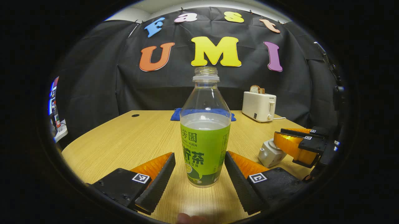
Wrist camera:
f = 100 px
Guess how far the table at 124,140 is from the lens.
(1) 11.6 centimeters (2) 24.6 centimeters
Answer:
2
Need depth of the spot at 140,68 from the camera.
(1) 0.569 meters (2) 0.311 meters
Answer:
1
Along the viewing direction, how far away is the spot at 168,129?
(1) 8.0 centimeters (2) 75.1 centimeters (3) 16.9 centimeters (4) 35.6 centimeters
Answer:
4
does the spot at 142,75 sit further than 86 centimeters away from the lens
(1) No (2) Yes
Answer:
1
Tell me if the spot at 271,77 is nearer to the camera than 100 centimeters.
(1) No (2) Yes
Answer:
2
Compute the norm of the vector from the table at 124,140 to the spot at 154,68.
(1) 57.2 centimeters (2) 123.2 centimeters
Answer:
1
